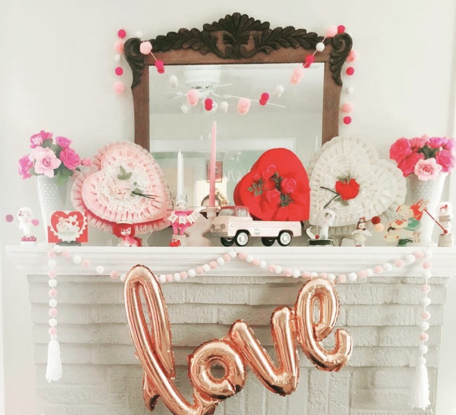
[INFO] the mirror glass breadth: 0.63 metres
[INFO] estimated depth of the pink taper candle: 1.63 metres
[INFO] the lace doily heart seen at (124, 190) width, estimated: 0.33 metres
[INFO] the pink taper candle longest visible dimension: 0.29 metres
